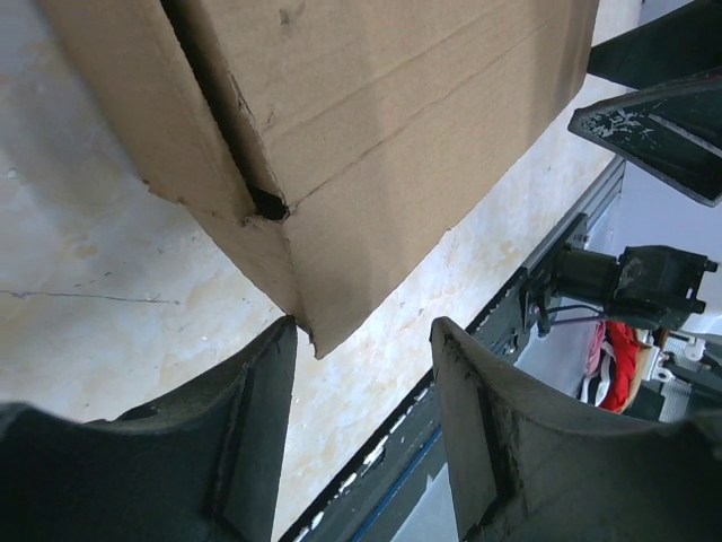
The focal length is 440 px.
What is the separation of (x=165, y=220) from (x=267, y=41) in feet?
0.303

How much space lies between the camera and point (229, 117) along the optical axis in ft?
0.310

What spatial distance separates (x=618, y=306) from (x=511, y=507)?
1.593ft

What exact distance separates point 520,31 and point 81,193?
0.174 metres

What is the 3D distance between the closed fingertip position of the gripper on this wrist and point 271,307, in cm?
7.7

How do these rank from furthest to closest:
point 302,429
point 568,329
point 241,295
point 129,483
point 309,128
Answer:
point 568,329 → point 302,429 → point 241,295 → point 309,128 → point 129,483

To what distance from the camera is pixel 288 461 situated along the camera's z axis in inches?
9.93

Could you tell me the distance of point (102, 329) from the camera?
152 mm

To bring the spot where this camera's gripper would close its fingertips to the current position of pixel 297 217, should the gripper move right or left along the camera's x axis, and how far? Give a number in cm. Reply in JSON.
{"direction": "left", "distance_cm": 1.8}

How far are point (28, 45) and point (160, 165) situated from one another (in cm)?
4.4

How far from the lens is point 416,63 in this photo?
0.425 feet

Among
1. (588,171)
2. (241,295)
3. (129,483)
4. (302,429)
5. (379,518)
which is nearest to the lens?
(129,483)

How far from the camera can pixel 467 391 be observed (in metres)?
0.100

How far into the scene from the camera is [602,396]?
96.0 centimetres

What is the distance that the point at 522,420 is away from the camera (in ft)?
0.225

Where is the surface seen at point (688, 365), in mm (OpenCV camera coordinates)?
(973, 282, 1316)

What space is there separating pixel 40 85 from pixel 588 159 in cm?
58.4

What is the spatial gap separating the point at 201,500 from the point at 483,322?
0.385m

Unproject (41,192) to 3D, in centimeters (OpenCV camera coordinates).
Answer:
(-9.6, -2.3, 12.8)

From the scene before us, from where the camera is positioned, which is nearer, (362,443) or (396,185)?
(396,185)

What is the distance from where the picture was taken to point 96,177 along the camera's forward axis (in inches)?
5.42

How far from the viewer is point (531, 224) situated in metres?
0.462

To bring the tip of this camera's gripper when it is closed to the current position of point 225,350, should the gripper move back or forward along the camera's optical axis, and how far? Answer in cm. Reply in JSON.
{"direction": "forward", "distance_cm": 4.6}

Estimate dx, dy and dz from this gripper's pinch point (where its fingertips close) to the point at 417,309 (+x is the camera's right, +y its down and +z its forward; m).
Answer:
(0.036, 0.009, 0.172)

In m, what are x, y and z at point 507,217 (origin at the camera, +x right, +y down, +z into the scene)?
(0.129, -0.050, 0.405)

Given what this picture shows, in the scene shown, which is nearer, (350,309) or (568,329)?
(350,309)

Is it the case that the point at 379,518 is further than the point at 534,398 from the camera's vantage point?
Yes
